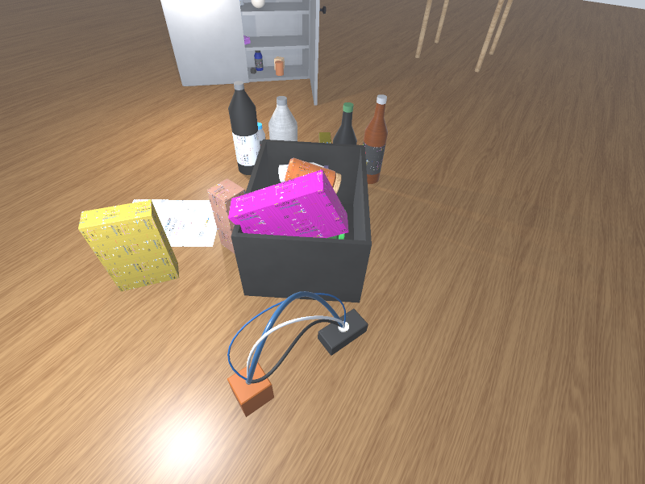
Give me the depth of the surface at column 223, row 231. In centimetres, please. Looking through the camera, the surface at column 223, row 231 is about 93.8 cm away.
When you look at this picture and think about how far things are from the camera, which would you say is nearer, the bottle at pixel column 376, row 141 or the box at pixel column 130, row 244? Of the two, the bottle at pixel column 376, row 141 and the box at pixel column 130, row 244, the one nearest the camera is the box.
is the surface at column 595, row 164 further away than 60 cm from cam
Yes or no? Yes.
What's the distance from my viewpoint to the surface at column 456, row 333 in centimetres? The camera sees the surface at column 456, row 333 at a depth of 82.9 cm.
What is the distance between the camera and the surface at column 218, row 200 in centimetres? The distance from the camera to the surface at column 218, row 200 is 84.9 cm.
The surface at column 98, row 251 vs the surface at column 588, row 115, which is nearer the lens? The nearer to the camera, of the surface at column 98, row 251 and the surface at column 588, row 115, is the surface at column 98, row 251.
Camera-to-surface at column 344, row 173 range in centimetres? In camera coordinates, the surface at column 344, row 173 has a depth of 105.4 cm.
